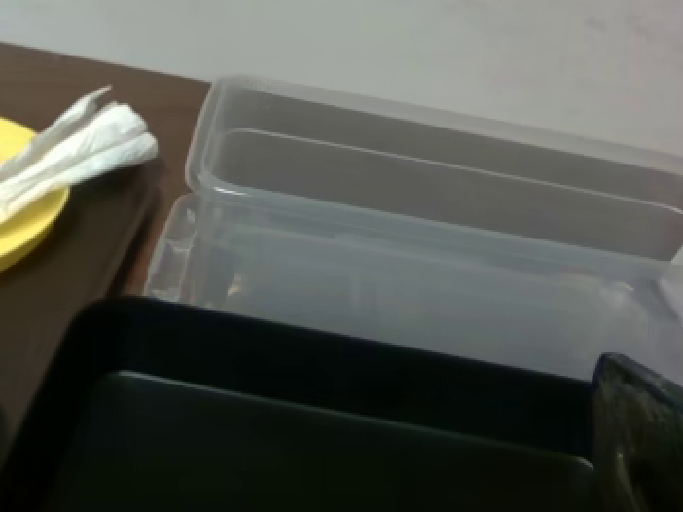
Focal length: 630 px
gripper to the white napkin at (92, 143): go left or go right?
Left.
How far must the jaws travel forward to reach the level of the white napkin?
~295 millimeters.
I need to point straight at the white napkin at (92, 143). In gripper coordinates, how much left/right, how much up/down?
111 millimeters left / 74 millimeters down.
